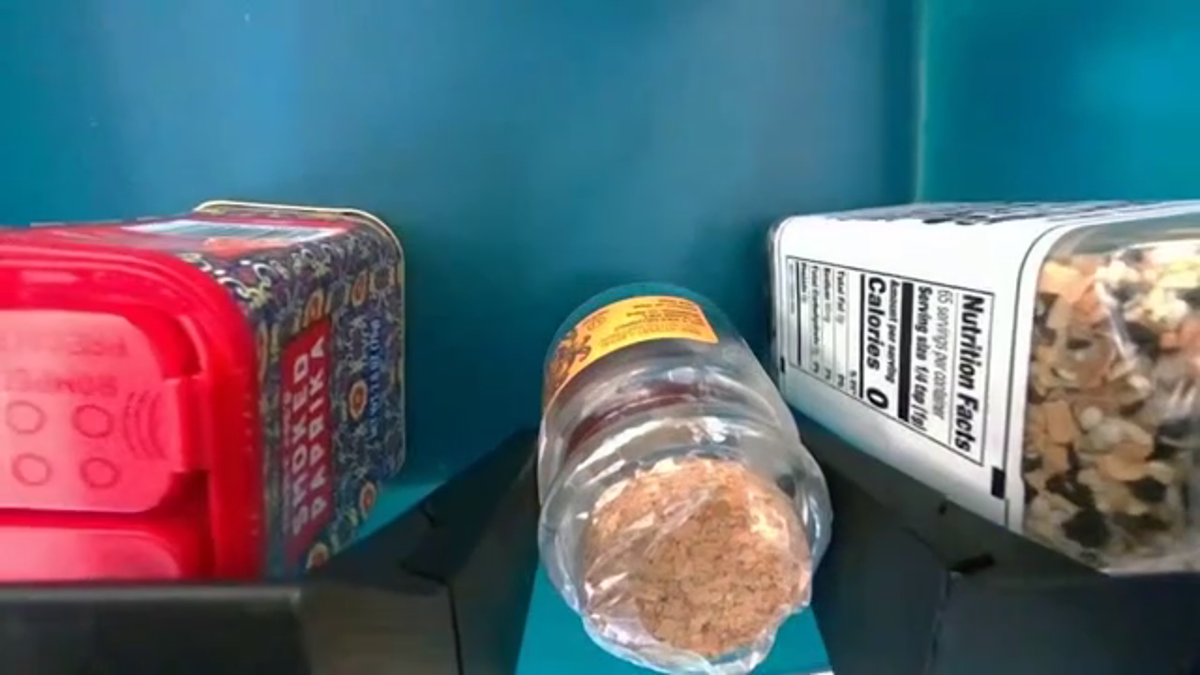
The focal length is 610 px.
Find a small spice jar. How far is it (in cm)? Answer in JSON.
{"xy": [681, 480], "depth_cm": 7.0}
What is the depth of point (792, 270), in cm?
12.1
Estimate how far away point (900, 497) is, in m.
0.075
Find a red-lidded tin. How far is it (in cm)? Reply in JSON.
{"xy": [201, 327], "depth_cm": 5.9}
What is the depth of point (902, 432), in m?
0.089
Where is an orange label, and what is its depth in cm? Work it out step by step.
Pixel: (647, 317)
Edges: (549, 363), (701, 309)
Span in pixels = √((701 - 549)² + (363 - 309)²) = 161 px
True span ≈ 2.9 cm
Distance = focal length · true span / span in pixels = 610 · 2.9 / 161 = 11.0 cm
